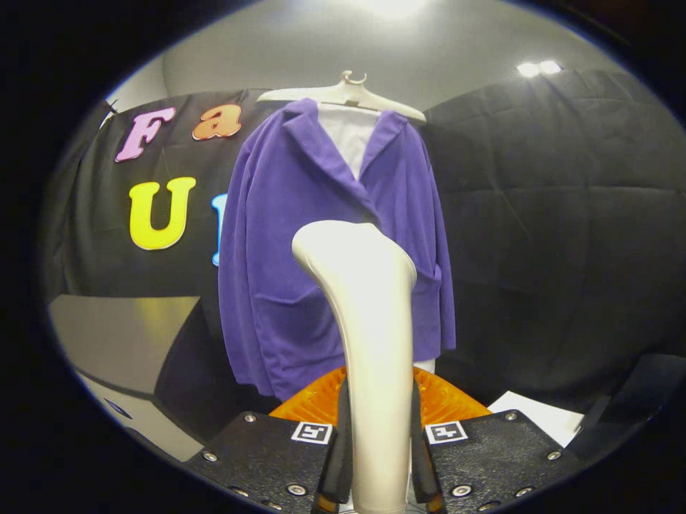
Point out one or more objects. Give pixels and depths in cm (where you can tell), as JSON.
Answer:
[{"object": "white shirt", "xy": [348, 139], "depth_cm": 37.0}, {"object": "wall", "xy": [559, 200], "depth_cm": 43.8}, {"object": "purple jacket", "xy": [272, 235], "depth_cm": 32.9}, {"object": "pale hanger", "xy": [344, 91]}, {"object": "white sheet", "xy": [544, 418]}, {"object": "ceiling light", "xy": [534, 69]}]

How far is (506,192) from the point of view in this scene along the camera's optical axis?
1.994 ft

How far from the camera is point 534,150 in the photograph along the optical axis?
19.03 inches

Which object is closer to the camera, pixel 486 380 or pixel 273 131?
pixel 273 131

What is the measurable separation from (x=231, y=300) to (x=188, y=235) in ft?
2.004

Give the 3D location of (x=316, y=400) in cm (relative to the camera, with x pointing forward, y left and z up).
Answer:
(9.2, 1.6, -7.7)

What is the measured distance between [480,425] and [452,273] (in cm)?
86.2

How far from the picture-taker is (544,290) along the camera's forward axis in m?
0.492

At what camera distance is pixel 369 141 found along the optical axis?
0.366 metres

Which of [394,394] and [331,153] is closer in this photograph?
[394,394]

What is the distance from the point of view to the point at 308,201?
345 millimetres

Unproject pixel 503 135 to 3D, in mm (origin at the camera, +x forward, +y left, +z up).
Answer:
(582, -544, 515)

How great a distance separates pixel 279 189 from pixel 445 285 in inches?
13.95

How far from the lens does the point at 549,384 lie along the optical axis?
16.12 inches

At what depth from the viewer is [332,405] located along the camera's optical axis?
8.8cm

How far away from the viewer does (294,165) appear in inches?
13.20

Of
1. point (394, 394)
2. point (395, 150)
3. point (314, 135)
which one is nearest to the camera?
point (394, 394)

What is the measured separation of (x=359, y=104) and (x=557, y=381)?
1031 mm
